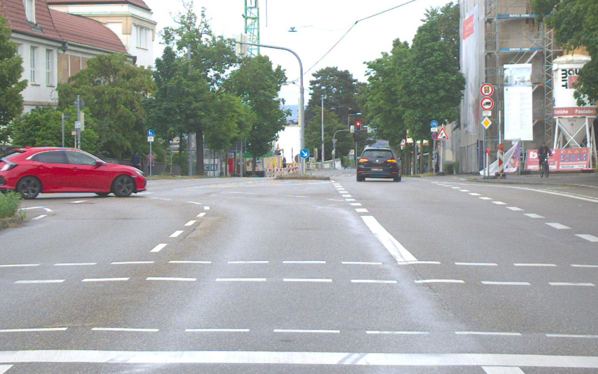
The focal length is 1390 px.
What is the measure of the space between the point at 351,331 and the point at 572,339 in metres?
1.69

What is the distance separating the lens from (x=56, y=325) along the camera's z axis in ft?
36.5

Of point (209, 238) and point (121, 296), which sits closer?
point (121, 296)

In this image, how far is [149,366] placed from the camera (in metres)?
9.04

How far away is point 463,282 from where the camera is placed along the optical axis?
14.5 meters

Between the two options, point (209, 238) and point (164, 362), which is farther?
point (209, 238)

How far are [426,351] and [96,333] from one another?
254cm

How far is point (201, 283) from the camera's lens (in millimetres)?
14470

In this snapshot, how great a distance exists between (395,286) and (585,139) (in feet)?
215

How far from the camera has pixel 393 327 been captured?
1114 cm

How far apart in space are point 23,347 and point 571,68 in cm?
7022

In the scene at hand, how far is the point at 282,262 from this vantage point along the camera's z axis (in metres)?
16.5

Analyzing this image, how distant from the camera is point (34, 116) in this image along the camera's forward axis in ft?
250

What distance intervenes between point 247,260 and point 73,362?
8.03 m

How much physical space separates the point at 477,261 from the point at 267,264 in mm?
2750

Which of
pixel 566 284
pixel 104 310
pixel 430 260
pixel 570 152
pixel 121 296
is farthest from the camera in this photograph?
pixel 570 152

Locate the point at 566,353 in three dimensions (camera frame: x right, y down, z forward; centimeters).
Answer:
(192, 119, 1001)

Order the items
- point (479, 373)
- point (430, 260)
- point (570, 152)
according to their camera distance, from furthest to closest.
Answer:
point (570, 152)
point (430, 260)
point (479, 373)

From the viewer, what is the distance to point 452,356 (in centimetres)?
968

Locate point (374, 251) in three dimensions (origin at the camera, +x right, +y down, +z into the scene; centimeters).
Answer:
(101, 87, 1866)

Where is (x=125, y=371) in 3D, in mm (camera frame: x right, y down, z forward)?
(-1118, 1184, 8965)

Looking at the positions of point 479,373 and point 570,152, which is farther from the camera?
point 570,152

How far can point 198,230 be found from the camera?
75.2 feet
